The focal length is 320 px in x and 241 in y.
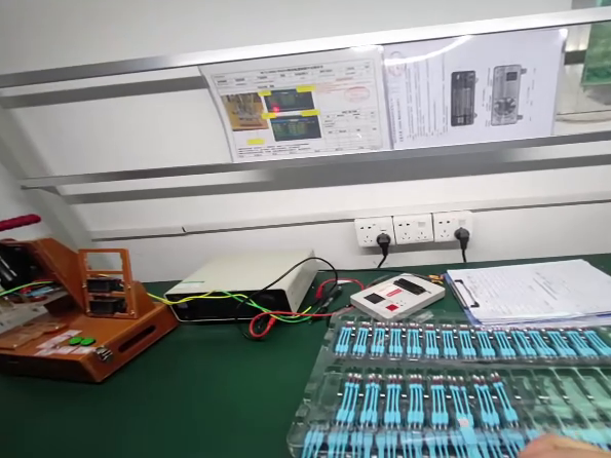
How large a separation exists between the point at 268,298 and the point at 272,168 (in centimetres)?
36.4

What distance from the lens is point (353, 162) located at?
0.70m

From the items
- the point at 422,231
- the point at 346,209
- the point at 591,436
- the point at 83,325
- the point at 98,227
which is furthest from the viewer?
the point at 98,227

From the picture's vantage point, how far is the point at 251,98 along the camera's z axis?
622mm

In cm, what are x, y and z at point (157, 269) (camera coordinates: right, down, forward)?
(-48.4, 18.6, 120.3)

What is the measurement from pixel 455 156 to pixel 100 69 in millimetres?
673

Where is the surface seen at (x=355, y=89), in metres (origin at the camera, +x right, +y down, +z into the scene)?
(0.088, -0.308, 0.559)

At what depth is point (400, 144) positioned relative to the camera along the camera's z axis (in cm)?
58.2

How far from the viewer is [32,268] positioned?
0.59m

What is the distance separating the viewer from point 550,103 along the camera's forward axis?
0.49 meters

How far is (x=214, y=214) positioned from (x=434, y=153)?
1.893 feet

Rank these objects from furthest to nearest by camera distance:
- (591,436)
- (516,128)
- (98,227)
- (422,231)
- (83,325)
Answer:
(98,227) > (422,231) > (83,325) > (516,128) > (591,436)

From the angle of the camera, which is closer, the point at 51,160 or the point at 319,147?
the point at 319,147

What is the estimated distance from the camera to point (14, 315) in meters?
0.59

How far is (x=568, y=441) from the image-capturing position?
170 mm

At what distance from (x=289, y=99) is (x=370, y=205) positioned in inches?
13.12

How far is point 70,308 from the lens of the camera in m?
0.68

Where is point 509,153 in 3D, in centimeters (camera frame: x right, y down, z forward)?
(42.9, -21.5, 62.5)

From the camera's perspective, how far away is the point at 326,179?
2.525ft

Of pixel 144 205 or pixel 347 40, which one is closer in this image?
pixel 347 40

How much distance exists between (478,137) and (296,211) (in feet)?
1.51

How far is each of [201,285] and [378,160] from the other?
0.48m

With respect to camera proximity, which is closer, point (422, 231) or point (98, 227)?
point (422, 231)
